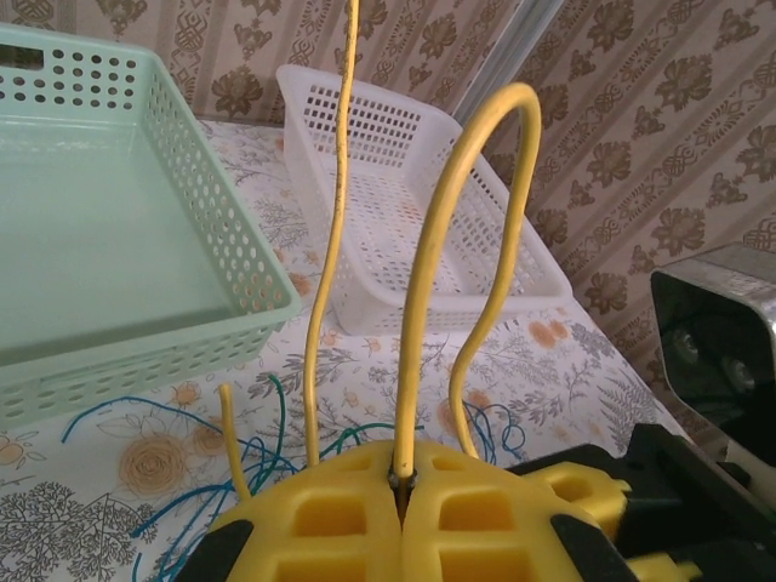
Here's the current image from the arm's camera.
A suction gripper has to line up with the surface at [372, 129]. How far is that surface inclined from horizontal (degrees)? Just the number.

78

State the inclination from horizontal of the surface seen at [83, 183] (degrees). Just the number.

0

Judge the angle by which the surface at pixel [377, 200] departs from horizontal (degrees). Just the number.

1

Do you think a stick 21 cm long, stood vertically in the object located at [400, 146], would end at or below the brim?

No

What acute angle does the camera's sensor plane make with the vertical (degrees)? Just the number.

40

